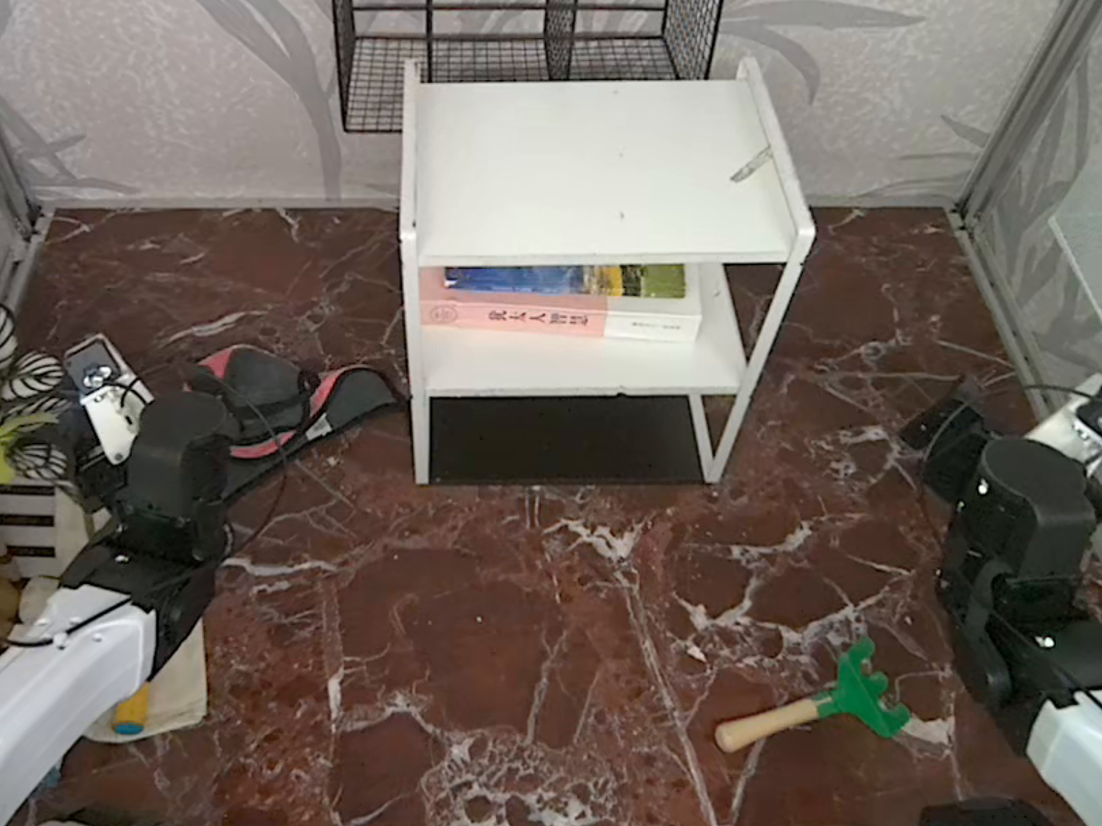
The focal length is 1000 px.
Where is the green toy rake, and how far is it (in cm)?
(860, 694), 86.1 cm
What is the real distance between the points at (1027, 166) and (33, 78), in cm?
115.5
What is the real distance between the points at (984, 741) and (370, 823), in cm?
51.6
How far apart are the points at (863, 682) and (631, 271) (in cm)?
40.8
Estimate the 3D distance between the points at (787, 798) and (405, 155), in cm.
60.0
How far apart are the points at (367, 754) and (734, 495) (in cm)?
42.5
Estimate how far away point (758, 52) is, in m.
1.12
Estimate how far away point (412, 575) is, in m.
0.94
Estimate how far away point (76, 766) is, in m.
0.83
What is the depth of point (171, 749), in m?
0.84
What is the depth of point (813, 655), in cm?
88.6
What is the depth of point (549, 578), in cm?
93.1
